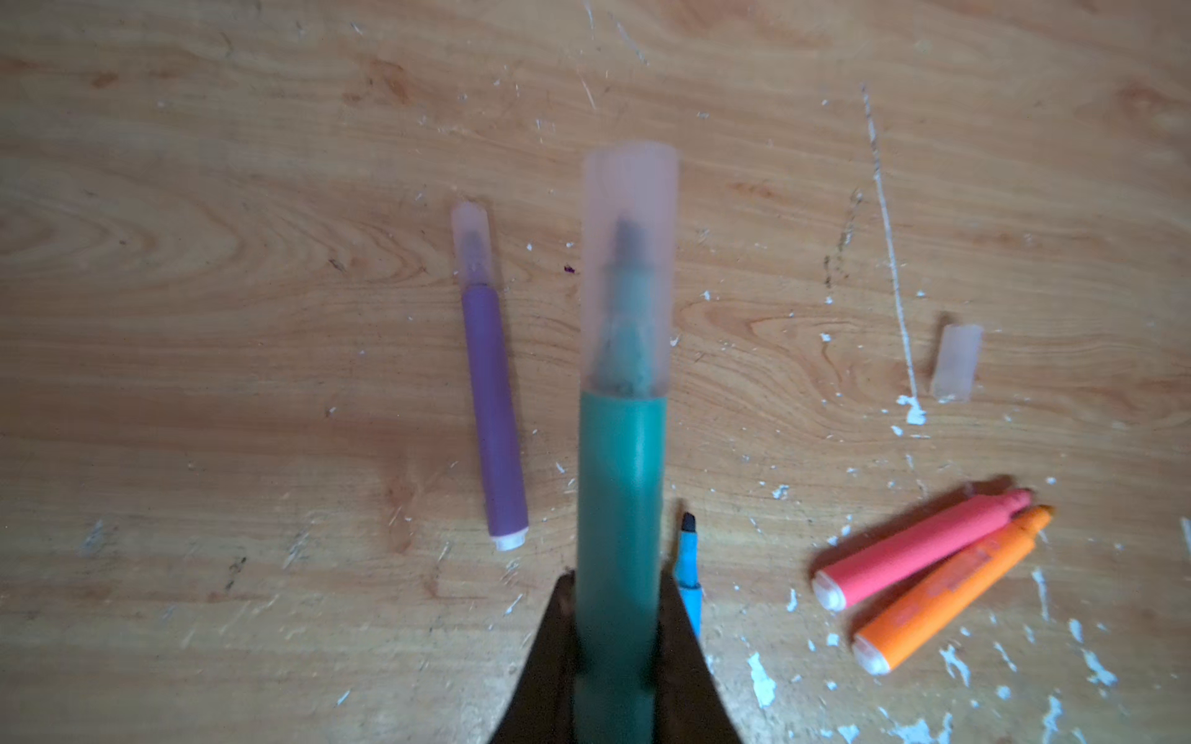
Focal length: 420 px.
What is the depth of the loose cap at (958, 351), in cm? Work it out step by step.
Real span ≈ 3.7 cm
Edge pixels: (949, 401), (963, 324)
Span in pixels = √((963 − 949)² + (401 − 324)²) = 78 px
Depth = focal length × real span ÷ span in pixels = 420 × 3.7 ÷ 78 = 19.9 cm
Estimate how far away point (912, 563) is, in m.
0.186
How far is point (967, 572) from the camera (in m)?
0.190
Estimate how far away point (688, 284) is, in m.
0.204
